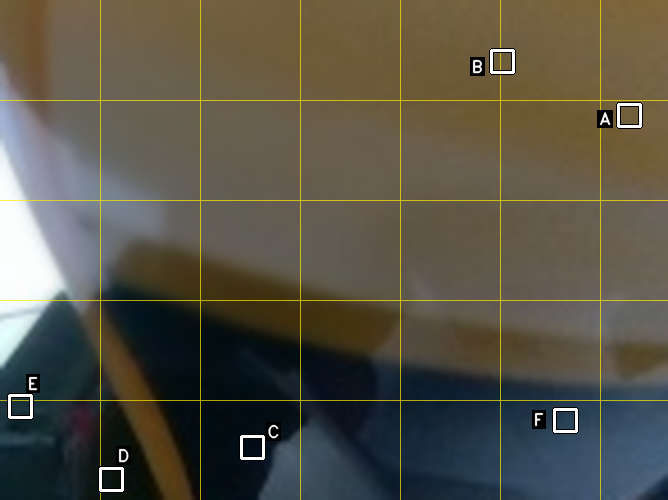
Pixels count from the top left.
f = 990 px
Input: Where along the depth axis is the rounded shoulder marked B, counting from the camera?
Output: Approx. 49 mm.
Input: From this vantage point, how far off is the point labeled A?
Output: Approx. 50 mm.
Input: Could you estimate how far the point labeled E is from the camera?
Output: Approx. 76 mm.
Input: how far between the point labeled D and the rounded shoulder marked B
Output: Approx. 48 mm.
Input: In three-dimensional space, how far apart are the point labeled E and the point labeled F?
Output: Approx. 42 mm.
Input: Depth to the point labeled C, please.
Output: Approx. 67 mm.
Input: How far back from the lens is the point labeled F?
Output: Approx. 61 mm.
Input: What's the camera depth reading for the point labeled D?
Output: Approx. 78 mm.
